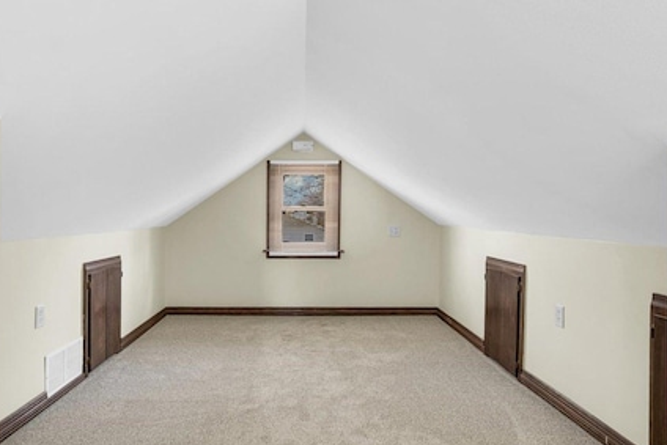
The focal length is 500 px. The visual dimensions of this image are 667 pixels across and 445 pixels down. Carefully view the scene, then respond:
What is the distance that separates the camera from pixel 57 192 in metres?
2.31

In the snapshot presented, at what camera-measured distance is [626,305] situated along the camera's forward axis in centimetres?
268

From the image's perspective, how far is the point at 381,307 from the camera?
19.5 feet

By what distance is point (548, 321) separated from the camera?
3477mm

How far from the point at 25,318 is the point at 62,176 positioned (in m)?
1.05

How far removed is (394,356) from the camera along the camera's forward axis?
4.30 meters

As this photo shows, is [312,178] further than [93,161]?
Yes

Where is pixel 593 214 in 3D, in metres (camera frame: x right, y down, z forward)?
(1.22, -0.04, 2.52)

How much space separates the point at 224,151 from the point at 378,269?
2792 mm

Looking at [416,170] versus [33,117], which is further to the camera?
[416,170]

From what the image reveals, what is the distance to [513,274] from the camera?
13.0 feet

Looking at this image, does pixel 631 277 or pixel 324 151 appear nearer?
pixel 631 277

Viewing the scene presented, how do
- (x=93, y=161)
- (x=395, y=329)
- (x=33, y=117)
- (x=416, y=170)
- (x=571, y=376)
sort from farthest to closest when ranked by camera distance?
(x=395, y=329)
(x=416, y=170)
(x=571, y=376)
(x=93, y=161)
(x=33, y=117)

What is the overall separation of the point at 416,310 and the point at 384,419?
307 centimetres

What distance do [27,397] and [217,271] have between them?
10.2 feet

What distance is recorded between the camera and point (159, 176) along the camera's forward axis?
10.7ft

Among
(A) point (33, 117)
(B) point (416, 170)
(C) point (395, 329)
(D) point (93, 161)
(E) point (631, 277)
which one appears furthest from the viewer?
(C) point (395, 329)

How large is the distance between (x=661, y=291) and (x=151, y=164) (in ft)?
8.76

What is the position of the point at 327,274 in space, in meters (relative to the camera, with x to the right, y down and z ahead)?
(-0.08, 0.60, 5.90)

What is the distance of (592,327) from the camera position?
9.71ft

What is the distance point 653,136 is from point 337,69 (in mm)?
1489

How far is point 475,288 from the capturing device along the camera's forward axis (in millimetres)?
4838

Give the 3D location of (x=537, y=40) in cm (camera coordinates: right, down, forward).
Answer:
(56, -51, 144)
